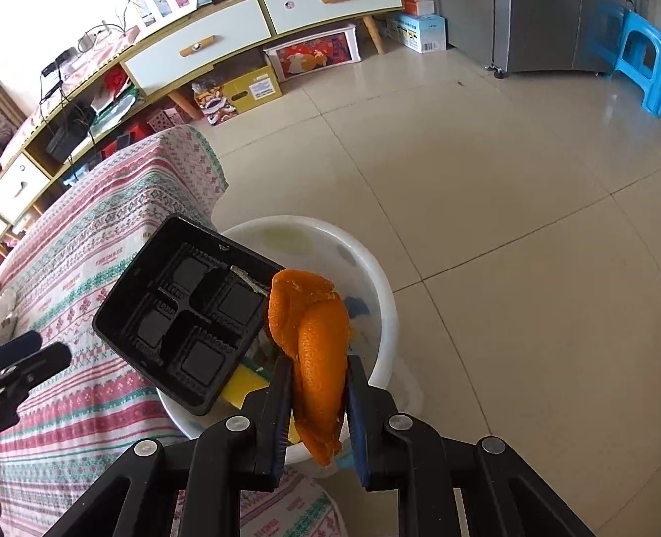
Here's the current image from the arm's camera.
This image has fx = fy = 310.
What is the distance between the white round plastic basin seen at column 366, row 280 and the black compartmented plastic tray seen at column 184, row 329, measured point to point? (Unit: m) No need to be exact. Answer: 0.13
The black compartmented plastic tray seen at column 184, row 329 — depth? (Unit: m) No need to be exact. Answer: 0.18
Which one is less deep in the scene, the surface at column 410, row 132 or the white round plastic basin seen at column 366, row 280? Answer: white round plastic basin seen at column 366, row 280
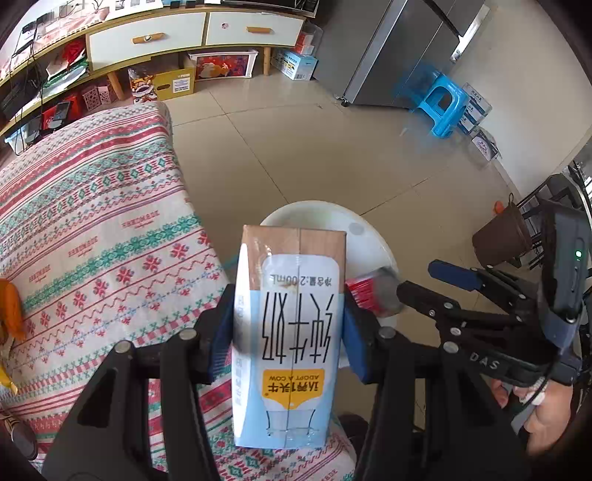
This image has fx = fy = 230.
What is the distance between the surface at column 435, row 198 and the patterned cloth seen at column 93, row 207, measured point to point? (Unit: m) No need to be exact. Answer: 1.19
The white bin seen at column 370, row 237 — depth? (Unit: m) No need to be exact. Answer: 0.28
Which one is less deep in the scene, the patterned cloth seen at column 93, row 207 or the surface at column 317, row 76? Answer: patterned cloth seen at column 93, row 207
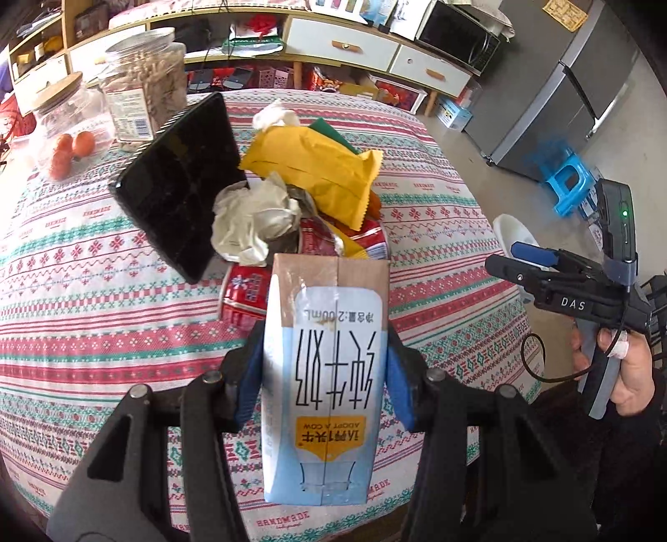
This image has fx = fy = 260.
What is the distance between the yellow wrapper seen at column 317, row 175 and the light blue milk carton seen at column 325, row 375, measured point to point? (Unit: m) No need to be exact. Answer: 0.16
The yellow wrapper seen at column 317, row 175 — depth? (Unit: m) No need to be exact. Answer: 0.20
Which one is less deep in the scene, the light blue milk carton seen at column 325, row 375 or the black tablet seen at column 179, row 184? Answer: light blue milk carton
